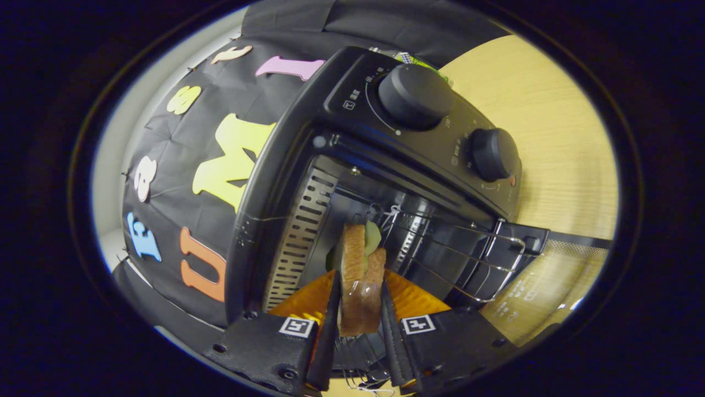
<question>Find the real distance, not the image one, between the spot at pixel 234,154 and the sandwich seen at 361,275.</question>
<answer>About 575mm</answer>
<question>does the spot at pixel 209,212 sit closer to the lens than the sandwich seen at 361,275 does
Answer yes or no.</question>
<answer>No</answer>
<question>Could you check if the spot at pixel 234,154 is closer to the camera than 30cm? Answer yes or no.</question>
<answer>No</answer>
